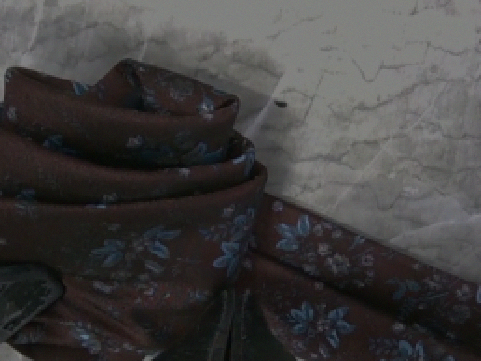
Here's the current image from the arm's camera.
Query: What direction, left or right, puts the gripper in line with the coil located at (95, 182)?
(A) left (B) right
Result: (A)
